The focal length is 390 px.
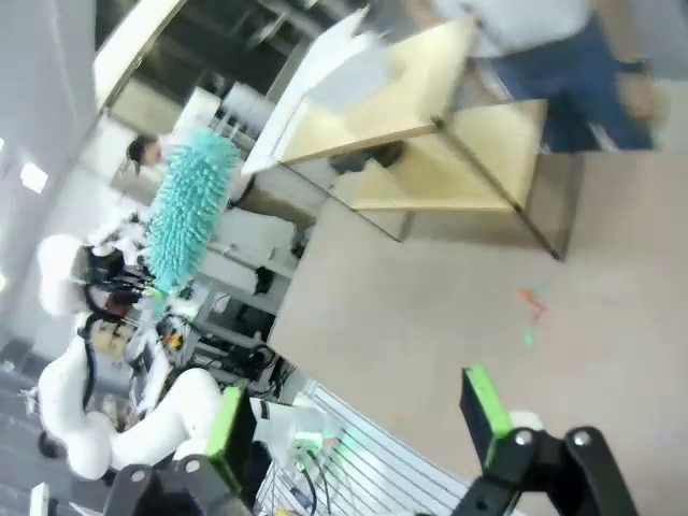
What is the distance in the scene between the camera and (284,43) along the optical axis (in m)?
5.538

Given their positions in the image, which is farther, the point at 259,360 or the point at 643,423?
the point at 259,360

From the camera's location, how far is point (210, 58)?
16.715 feet

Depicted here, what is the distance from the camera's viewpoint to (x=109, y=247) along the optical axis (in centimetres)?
65.8

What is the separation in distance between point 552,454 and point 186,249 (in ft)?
1.873

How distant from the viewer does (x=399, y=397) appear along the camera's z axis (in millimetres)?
709

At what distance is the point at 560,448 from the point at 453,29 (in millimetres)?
489

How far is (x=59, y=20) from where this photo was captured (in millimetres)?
1820

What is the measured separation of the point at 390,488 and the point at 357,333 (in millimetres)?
376

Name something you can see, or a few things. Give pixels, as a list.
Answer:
- shelf (430, 140)

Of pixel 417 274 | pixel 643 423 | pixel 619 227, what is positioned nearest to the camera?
pixel 643 423

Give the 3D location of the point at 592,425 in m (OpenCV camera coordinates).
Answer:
(0.339, 0.218, 0.420)

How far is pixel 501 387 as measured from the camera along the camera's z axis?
0.558 metres

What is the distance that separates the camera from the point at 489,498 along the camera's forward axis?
0.077 metres

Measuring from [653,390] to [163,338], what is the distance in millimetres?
2685

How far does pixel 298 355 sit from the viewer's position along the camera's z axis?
3.346 ft

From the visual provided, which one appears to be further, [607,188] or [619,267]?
[607,188]

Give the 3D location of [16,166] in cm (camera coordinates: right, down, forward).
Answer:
(-308.3, -93.7, 260.0)
